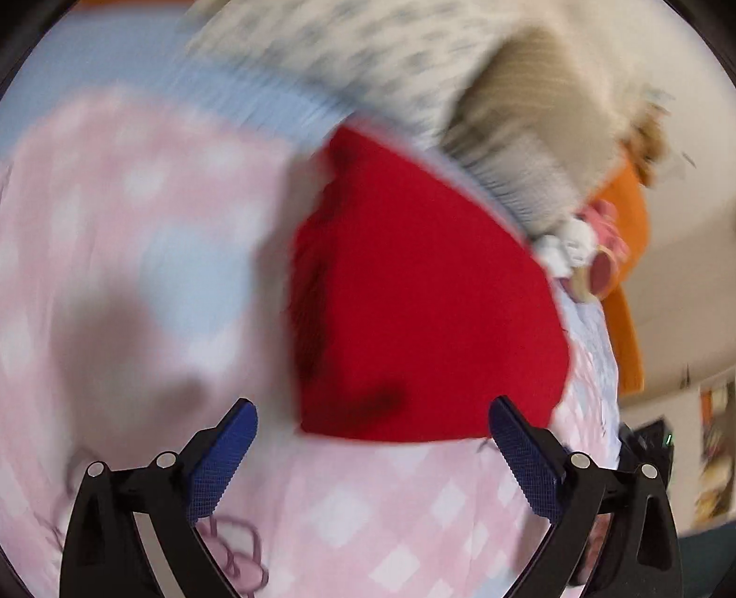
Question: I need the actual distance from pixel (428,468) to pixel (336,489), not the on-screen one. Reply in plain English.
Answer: Straight-line distance, pixel (428,468) to pixel (336,489): 78 millimeters.

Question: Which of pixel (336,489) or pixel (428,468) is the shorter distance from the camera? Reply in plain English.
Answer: Of pixel (428,468) and pixel (336,489), the one nearer the lens is pixel (336,489).

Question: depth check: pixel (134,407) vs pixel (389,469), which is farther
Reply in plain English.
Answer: For pixel (134,407) versus pixel (389,469), the deeper object is pixel (389,469).

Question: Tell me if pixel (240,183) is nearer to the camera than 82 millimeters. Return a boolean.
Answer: false

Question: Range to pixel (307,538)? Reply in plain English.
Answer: From the lens, pixel (307,538) is about 129 millimeters away.

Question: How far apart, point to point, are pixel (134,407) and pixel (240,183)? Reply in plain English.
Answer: Between pixel (134,407) and pixel (240,183), the distance is 171 millimeters.

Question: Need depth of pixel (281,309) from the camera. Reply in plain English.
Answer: The picture puts pixel (281,309) at a depth of 187 millimeters.

